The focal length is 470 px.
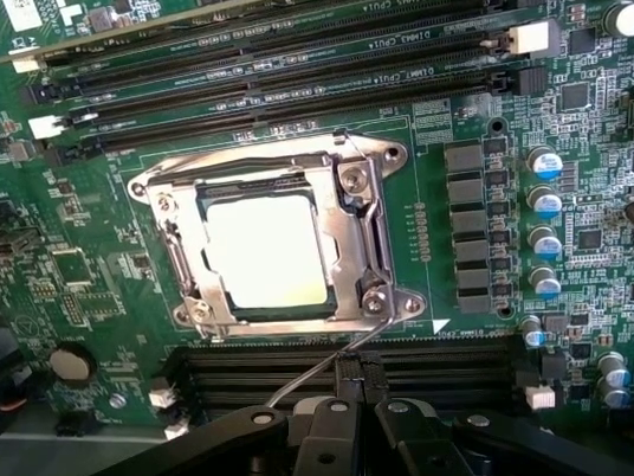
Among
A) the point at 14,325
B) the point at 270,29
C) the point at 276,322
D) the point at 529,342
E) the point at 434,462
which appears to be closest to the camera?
the point at 434,462

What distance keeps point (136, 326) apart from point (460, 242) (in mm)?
143

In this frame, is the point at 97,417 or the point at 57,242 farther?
the point at 97,417

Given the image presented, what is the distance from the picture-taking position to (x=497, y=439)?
0.305ft

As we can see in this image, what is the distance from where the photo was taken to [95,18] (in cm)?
15.0

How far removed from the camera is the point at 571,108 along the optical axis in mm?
133

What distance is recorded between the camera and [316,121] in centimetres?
15.0

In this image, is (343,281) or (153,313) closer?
(343,281)

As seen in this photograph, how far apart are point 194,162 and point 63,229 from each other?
0.071 meters

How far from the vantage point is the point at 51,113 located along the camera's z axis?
169 millimetres

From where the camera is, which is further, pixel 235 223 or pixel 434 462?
pixel 235 223

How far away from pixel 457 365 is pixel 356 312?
4.4 centimetres

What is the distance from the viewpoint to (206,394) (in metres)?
0.209

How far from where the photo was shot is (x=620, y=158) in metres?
0.137

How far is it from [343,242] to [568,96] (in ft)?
0.266

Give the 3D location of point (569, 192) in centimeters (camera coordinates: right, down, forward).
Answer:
(7.9, -1.4, 14.4)

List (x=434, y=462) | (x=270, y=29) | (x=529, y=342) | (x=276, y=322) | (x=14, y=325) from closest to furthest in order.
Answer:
(x=434, y=462)
(x=270, y=29)
(x=529, y=342)
(x=276, y=322)
(x=14, y=325)

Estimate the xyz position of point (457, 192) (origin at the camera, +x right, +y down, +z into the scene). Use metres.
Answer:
(0.044, -0.014, 0.145)

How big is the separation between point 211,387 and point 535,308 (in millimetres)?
138

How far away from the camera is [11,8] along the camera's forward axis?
6.14 inches

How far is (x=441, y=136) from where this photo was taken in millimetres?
145

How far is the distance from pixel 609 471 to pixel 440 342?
9.6cm

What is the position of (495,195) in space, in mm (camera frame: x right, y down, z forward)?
(57, -14, 149)
